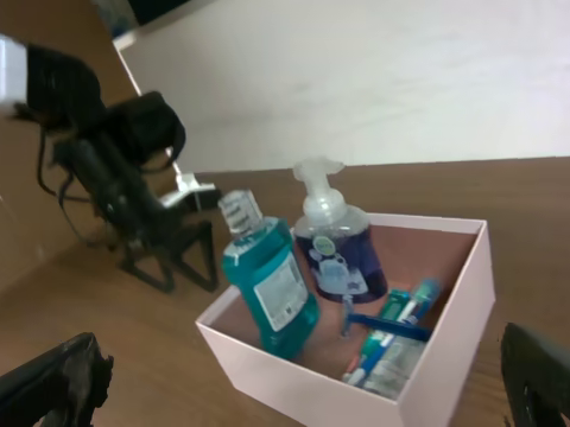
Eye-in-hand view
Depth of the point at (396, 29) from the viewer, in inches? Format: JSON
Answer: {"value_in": 23.4}
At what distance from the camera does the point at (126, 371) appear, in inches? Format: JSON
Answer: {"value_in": 17.8}
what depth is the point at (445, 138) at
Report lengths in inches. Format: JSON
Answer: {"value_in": 25.0}
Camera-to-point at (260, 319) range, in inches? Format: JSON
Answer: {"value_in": 14.5}
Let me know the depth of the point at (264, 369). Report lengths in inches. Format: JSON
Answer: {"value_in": 11.8}
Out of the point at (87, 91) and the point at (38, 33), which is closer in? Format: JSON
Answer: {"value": "point at (87, 91)"}
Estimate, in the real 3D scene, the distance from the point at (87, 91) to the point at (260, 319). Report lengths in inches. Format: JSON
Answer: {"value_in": 10.8}
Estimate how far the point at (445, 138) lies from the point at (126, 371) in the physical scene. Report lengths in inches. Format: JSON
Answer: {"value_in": 22.8}
